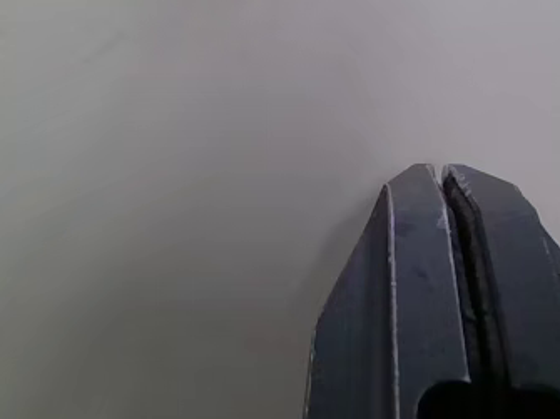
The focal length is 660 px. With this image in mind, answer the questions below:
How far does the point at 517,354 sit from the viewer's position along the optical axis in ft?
0.198

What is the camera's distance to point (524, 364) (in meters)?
0.059

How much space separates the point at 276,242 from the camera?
104 mm

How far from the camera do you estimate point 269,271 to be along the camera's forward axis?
0.101 meters

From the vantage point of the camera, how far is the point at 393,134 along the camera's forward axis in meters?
0.116

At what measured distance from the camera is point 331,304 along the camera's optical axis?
0.067 metres

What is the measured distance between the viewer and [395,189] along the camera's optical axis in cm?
8.2

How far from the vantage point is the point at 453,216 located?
7.8 centimetres

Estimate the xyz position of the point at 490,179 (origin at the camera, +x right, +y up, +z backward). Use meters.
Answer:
(0.028, 0.004, -0.084)

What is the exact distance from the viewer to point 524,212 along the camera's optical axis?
0.250 feet

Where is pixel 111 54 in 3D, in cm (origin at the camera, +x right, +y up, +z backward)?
(-3.3, 3.1, -13.0)
